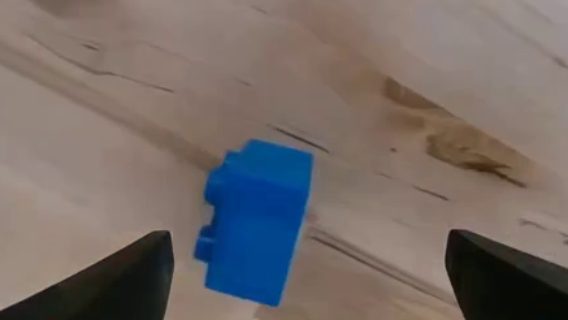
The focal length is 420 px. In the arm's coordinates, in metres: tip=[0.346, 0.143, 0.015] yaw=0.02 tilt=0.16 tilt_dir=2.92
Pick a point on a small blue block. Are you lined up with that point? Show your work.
Small blue block: pixel (256, 219)
Spot straight below the gripper: (320, 212)
Gap right in the picture: about -0.014 m
Gap up in the picture: about 0.009 m
Picture right, in the arm's axes = (cos(yaw), sin(yaw)) = (cos(0.02), sin(0.02)) = (1.000, 0.020)
Picture up, in the arm's axes = (-sin(yaw), cos(yaw)) = (-0.020, 1.000)
Move = gap right * picture right + gap up * picture up = -0.014 * (1.000, 0.020) + 0.009 * (-0.020, 1.000) = (-0.014, 0.009) m
Target = tip + move = (0.346, 0.143) + (-0.014, 0.009) = (0.332, 0.152) m
Distance to move = sqrt((-0.014)^2 + 0.009^2) = 0.017 m
Lined up (within 0.02 m)? 0.017 < 0.02, so yes
